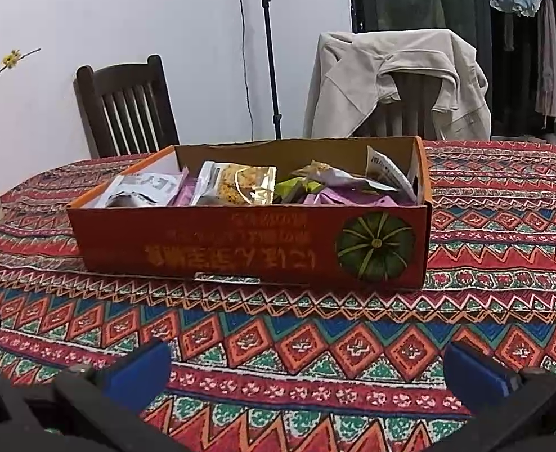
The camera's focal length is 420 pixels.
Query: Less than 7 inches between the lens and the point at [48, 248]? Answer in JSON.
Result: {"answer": false}
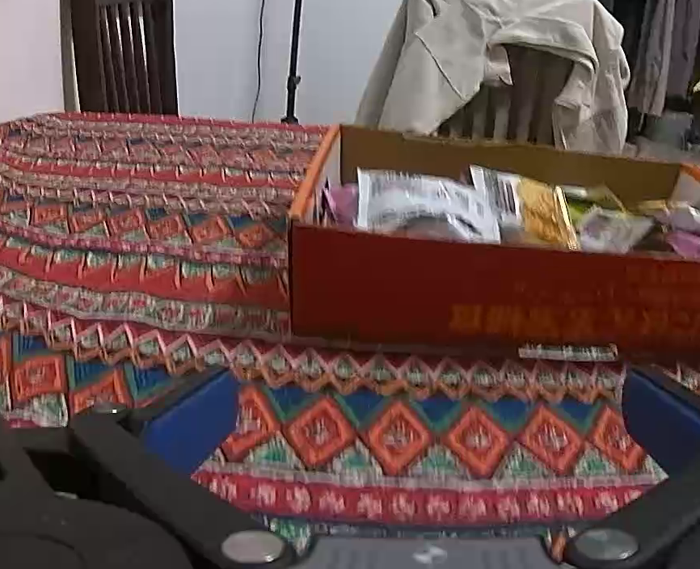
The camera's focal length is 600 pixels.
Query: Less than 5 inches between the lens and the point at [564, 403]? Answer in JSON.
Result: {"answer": false}
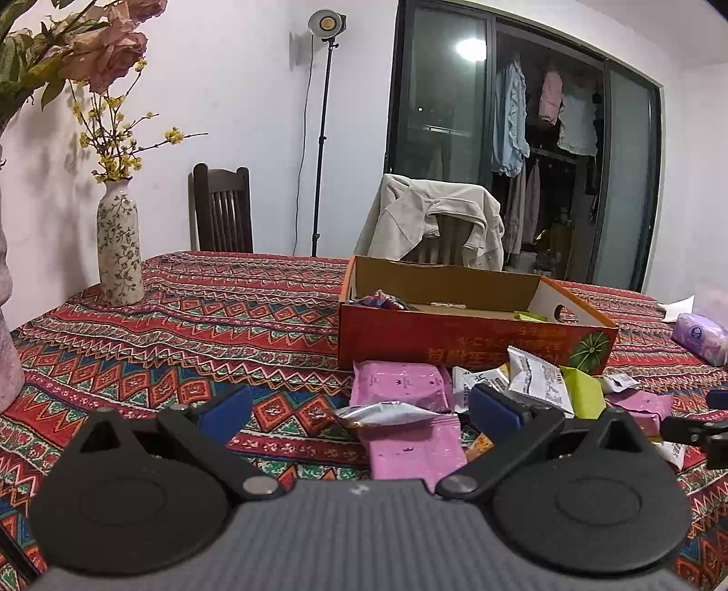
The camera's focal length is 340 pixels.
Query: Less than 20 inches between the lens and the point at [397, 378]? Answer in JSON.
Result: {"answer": true}
